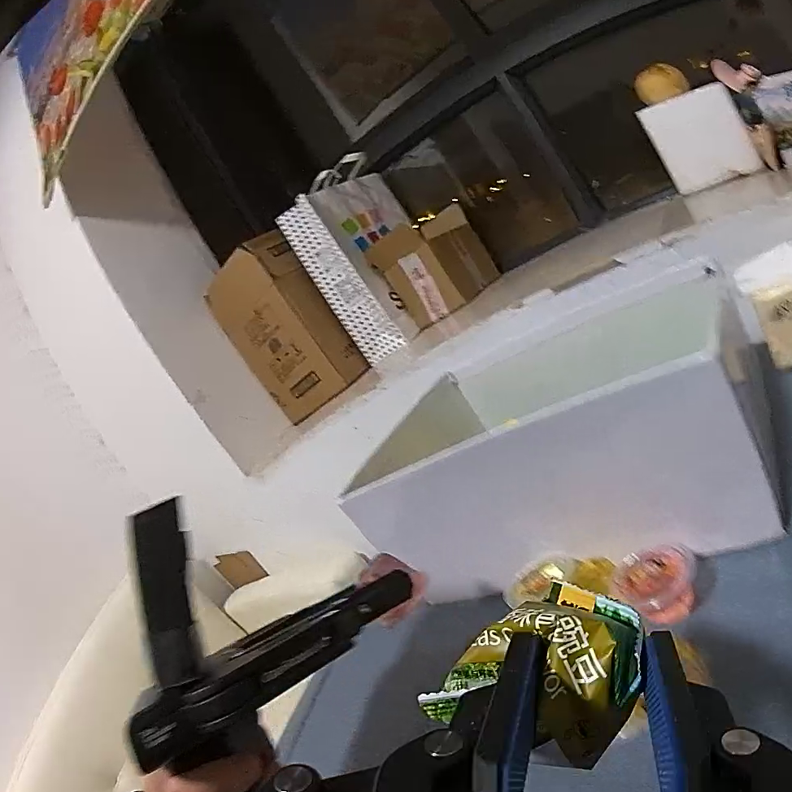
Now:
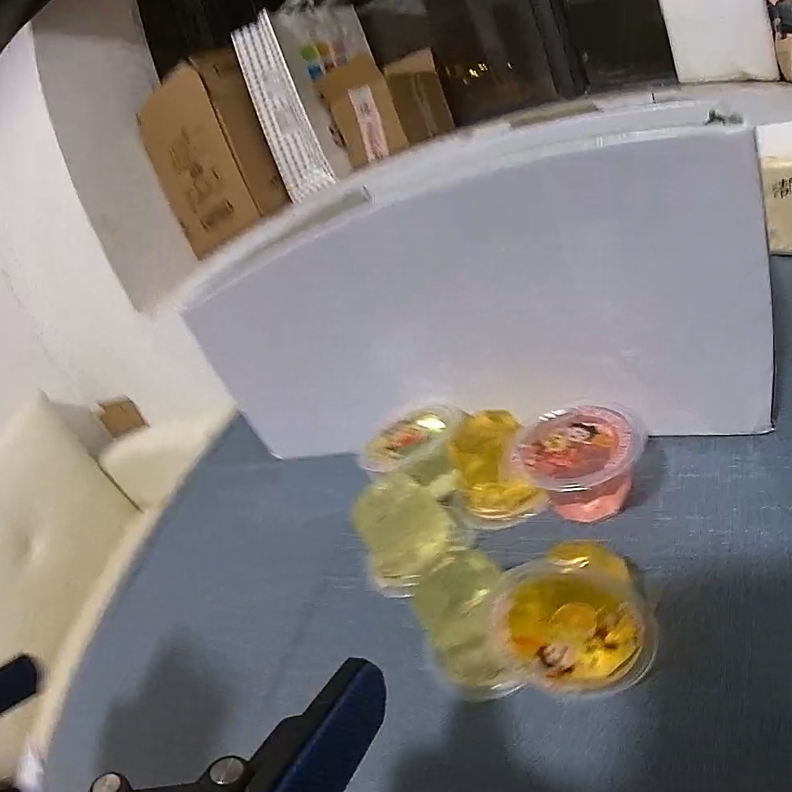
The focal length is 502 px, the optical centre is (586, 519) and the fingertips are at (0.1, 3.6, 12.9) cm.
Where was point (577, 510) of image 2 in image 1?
[660, 617]
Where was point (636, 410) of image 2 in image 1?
[685, 543]
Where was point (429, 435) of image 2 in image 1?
[553, 580]
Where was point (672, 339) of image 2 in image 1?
[699, 490]
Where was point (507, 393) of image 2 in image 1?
[600, 540]
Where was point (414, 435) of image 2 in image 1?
[543, 581]
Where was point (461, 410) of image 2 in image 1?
[573, 558]
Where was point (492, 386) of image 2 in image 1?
[589, 535]
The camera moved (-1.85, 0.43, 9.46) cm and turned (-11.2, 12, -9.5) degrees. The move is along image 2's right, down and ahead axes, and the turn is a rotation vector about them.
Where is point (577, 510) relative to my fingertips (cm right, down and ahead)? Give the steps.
In image 1: (660, 617)
Lens distortion: too large to triangulate
Depth ≈ 17.7 cm
Right of the camera = (x − centre x) × depth ÷ focal length = (577 − 586) × 17.7 ÷ 502 = -0.3 cm
Down from the camera = (y − centre y) × depth ÷ focal length = (510 − 519) × 17.7 ÷ 502 = -0.3 cm
From the fingertips = (right, down, depth) − fingertips = (-0.3, -0.3, 17.7) − (0.1, 3.6, 12.9) = (-0.4, -3.9, 4.8) cm
Between the fingers? no
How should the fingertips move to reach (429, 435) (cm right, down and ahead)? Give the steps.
In image 1: (553, 580)
Lens distortion: too large to triangulate
Depth ≈ 19.3 cm
Right of the camera ≈ -6.3 cm
Down from the camera ≈ -3.4 cm
From the fingertips = (right, down, depth) − fingertips = (-6.3, -3.4, 19.3) − (0.1, 3.6, 12.9) = (-6.4, -7.0, 6.4) cm
Between the fingers? no
